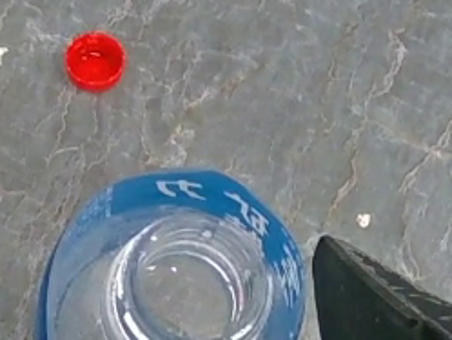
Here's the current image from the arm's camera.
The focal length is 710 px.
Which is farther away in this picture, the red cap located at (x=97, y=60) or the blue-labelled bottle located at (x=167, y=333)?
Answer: The red cap.
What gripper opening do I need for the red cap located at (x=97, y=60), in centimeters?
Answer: 3.2 cm.
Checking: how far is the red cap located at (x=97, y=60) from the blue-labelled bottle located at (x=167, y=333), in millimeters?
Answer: 253 mm.
